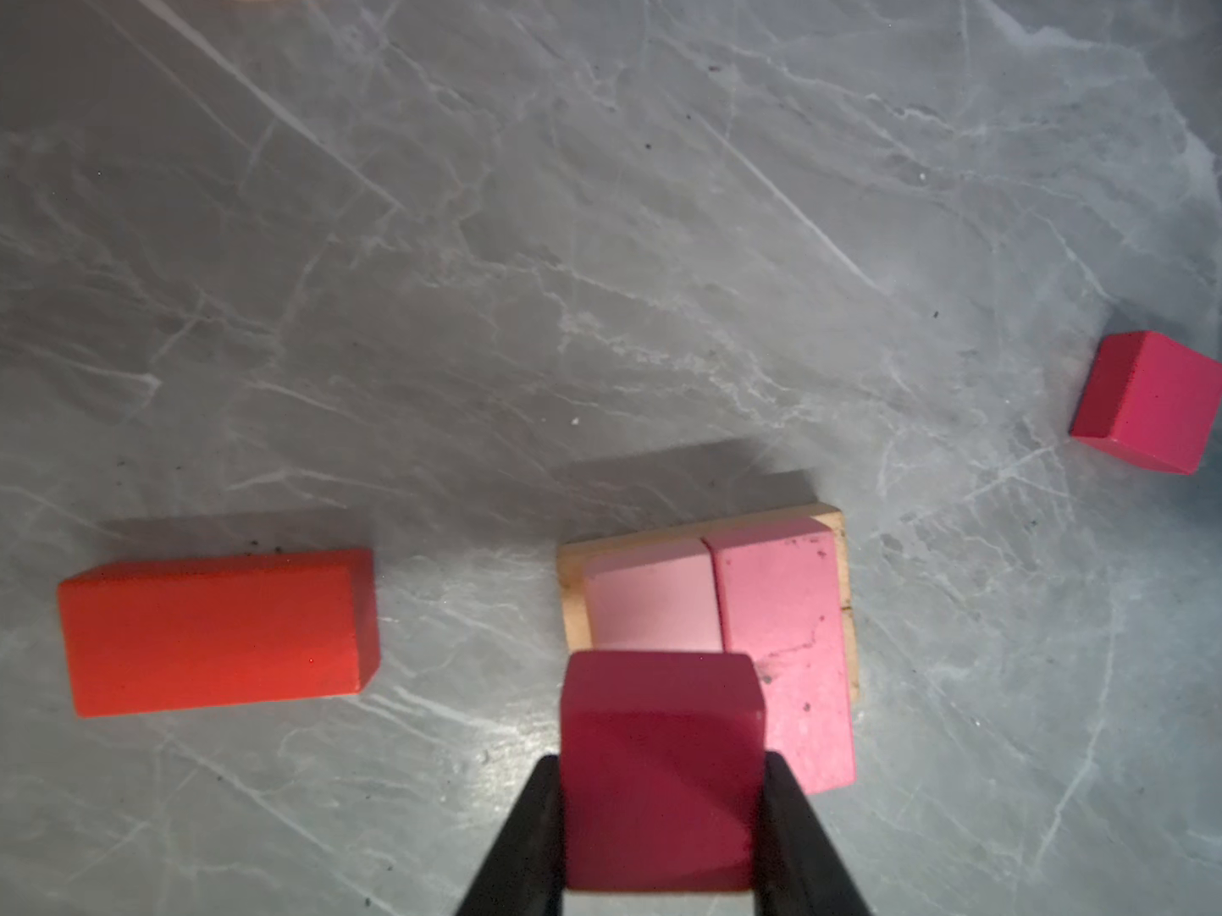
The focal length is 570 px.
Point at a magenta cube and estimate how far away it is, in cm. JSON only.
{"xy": [660, 711], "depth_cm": 8.1}
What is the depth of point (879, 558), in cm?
16.7
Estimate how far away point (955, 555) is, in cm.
17.1
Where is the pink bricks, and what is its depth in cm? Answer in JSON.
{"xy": [783, 614], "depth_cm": 13.3}
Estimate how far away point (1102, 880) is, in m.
0.19
